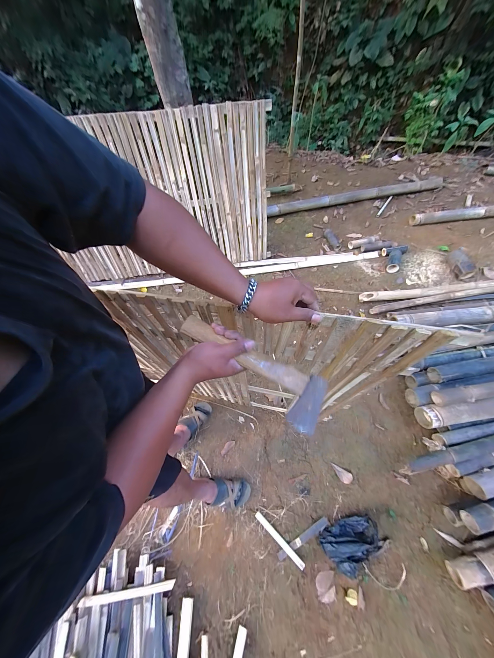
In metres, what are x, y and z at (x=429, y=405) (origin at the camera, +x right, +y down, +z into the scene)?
(0.876, 0.367, 1.017)

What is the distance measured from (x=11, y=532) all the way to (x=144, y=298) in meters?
0.358

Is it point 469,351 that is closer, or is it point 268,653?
point 268,653

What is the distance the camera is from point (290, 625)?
77.4cm

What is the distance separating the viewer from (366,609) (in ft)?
2.647

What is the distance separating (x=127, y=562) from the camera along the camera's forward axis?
2.797 feet

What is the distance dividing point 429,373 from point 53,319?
1.477 meters

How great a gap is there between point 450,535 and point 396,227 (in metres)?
2.113

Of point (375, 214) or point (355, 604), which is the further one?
point (375, 214)

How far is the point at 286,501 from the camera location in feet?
3.113

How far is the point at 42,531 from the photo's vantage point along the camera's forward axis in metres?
0.148

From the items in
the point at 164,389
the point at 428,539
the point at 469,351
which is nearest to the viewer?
the point at 164,389

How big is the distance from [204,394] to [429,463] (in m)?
1.064

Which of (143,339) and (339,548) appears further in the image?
(339,548)

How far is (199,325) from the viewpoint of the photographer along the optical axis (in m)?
0.378

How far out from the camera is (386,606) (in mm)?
810

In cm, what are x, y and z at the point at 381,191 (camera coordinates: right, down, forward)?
(134.1, -136.8, 210.8)

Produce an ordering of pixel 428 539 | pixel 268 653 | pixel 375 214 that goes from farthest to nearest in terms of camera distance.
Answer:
pixel 375 214
pixel 428 539
pixel 268 653

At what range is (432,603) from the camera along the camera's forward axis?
31.67 inches

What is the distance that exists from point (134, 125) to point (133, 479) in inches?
64.24

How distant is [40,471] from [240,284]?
284mm

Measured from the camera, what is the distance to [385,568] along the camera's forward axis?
84.6cm

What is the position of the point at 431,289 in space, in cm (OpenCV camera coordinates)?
(125.5, -26.7, 143.7)
